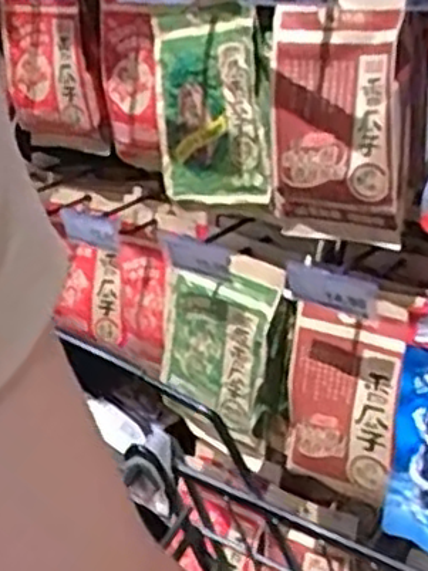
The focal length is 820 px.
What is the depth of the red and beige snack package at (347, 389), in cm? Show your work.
Endpoints: (389, 298), (359, 499)
True span ≈ 22.1 cm
Span in the image = sqrt((389 - 359)^2 + (499 - 298)^2) = 203 px
Depth = focal length * true span / span in the image = 820 * 22.1 / 203 = 89.3 cm
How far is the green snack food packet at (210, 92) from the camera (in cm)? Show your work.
Endpoints: (207, 7), (216, 205)
True span ≈ 21.3 cm
Span in the image = sqrt((216 - 207)^2 + (205 - 7)^2) = 198 px
Depth = focal length * true span / span in the image = 820 * 21.3 / 198 = 88.2 cm
